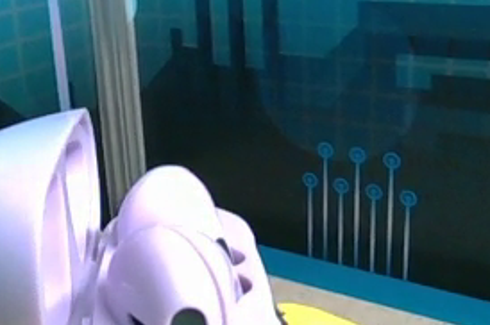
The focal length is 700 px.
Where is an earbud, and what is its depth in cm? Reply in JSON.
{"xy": [168, 284], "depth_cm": 6.4}
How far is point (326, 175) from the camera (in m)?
0.770
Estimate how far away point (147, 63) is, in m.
0.870
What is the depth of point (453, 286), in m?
0.719
